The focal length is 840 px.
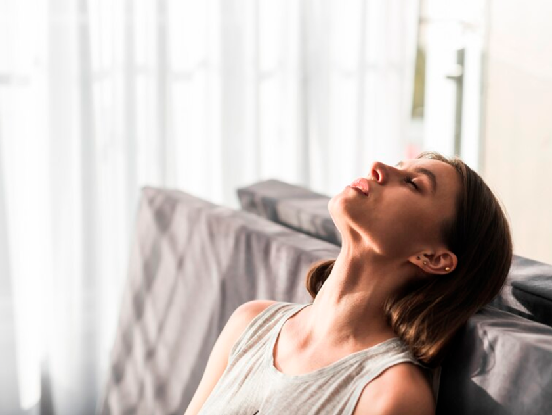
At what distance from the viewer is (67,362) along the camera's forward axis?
2806mm

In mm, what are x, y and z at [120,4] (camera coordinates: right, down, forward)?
(-501, -652, 2707)

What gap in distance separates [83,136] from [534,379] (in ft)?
6.66

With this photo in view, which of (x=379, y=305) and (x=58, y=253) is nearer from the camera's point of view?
(x=379, y=305)

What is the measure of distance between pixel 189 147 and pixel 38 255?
626mm

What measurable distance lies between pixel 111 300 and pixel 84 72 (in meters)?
0.77

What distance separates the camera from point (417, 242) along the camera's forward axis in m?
1.23

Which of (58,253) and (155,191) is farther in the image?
(58,253)

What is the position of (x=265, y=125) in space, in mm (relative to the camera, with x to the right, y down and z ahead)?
(-38, -296, 3058)

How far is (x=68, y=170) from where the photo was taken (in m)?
2.74

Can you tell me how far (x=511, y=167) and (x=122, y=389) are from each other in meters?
2.04

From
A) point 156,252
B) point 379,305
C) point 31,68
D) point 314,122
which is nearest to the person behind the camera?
point 379,305

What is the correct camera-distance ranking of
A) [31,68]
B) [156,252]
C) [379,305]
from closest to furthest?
[379,305] → [156,252] → [31,68]

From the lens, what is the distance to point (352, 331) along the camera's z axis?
125 cm

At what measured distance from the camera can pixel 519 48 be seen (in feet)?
11.0

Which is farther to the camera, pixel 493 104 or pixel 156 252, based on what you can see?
pixel 493 104

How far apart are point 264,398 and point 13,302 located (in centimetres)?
164

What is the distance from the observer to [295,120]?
121 inches

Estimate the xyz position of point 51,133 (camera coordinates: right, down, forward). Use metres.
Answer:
(-0.72, -0.24, 2.69)

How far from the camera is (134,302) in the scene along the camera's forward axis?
82.9 inches

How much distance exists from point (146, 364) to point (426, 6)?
2.07 metres

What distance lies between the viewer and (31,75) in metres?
2.65

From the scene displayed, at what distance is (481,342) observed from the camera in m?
1.07
